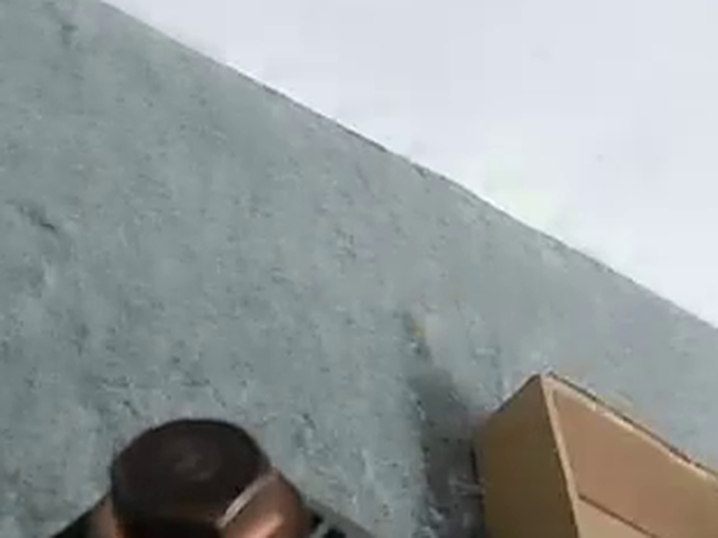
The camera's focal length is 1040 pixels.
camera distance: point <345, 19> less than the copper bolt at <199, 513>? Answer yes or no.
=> no
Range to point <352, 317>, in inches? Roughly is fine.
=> 15 inches
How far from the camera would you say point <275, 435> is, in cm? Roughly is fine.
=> 31 centimetres
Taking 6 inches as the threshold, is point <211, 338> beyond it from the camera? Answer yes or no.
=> yes
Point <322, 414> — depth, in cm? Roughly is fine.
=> 33 centimetres
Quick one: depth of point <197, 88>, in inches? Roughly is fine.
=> 17 inches
